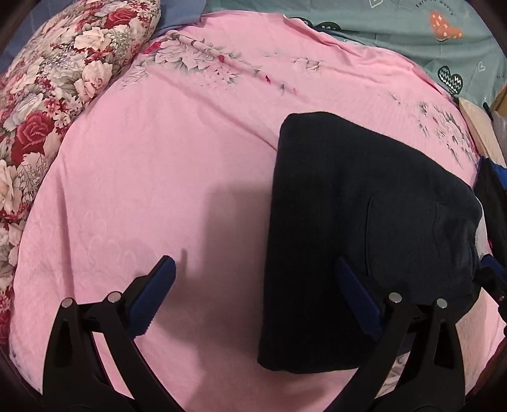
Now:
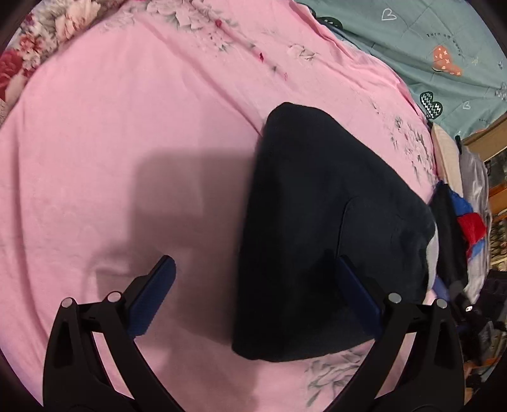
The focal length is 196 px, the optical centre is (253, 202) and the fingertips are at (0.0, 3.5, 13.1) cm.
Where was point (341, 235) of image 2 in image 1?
[367, 235]
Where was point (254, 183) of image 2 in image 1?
[272, 199]
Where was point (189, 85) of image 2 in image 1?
[205, 121]
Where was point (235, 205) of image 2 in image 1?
[260, 224]
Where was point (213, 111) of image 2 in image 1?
[230, 140]
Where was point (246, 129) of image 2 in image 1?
[263, 149]
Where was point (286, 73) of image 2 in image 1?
[295, 88]
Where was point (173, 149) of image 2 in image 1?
[197, 180]
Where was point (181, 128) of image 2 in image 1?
[203, 161]
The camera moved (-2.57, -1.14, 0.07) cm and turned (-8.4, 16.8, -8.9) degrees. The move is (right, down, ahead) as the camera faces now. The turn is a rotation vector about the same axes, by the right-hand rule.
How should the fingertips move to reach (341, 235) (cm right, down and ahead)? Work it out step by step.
In image 1: (367, 235)
Lens distortion: large, but it has little effect on this depth
Without the rotation = (367, 235) rotated by (8.4, -16.8, 8.9) degrees = (295, 215)
Parallax in x = 295 - 341 = -46 px
Pixels from centre = 295 - 253 = 42 px
Depth = (focal length * move right - pixels from centre * move ahead) / parallax = (196 * (-2.57) - 42 * 0.07) / (-46) = (-503.72 - 2.94) / (-46) = -506.66 / (-46) = 11.0 cm
Right of the camera: about 5.4 cm
Down from the camera: about 2.1 cm
Offset = (right, down, depth) - fingertips = (5.4, 2.1, 11.0) - (0.0, 3.5, 13.1) = (5.4, -1.4, -2.1) cm
Between the fingers? no
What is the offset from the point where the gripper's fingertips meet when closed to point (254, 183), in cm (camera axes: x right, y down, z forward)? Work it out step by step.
In image 1: (272, 199)
Lens distortion: small
Without the rotation = (272, 199) rotated by (8.4, -16.8, 8.9) degrees = (217, 168)
Parallax in x = 217 - 254 = -37 px
Pixels from centre = 217 - 253 = -36 px
Depth = (focal length * move right - pixels from centre * move ahead) / parallax = (196 * (-2.57) - (-36) * 0.07) / (-37) = (-503.72 - (-2.52)) / (-37) = -501.2 / (-37) = 13.5 cm
Right of the camera = (x - centre x) * depth / focal length = (254 - 253) * 13.5 / 196 = 0.1 cm
Down from the camera = (y - centre y) * depth / focal length = (183 - 202) * 13.5 / 196 = -1.3 cm
Offset = (right, down, depth) - fingertips = (0.1, -1.3, 13.5) - (0.0, 3.5, 13.1) = (0.1, -4.8, 0.4) cm
Between the fingers? no
